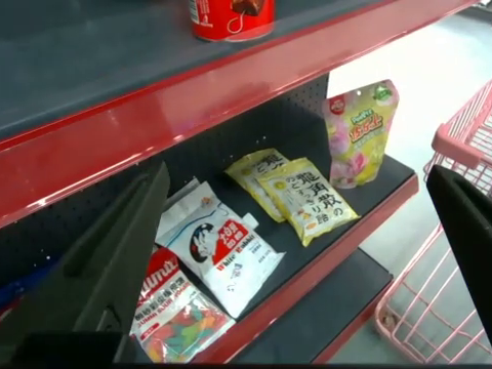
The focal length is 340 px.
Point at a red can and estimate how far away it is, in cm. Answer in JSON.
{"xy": [227, 19], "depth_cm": 23.8}
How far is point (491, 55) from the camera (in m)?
2.397
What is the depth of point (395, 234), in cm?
119.0
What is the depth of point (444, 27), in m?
2.676
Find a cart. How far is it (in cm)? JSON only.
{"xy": [426, 317], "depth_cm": 99.3}
